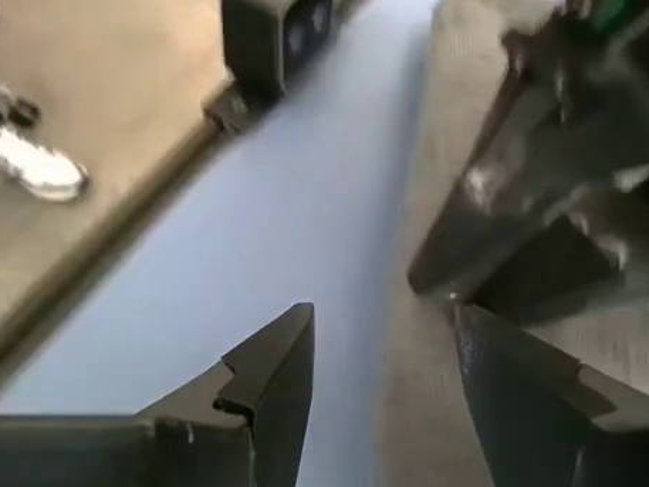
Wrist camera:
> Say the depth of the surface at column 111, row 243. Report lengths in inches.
7.2 in
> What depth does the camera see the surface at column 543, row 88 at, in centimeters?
13.9 cm
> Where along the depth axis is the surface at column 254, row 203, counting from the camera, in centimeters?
20.2 cm
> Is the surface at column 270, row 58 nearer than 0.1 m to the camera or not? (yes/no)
no
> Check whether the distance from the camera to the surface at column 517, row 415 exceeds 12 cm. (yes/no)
no
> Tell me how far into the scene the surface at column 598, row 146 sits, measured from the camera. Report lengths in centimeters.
12.8 cm
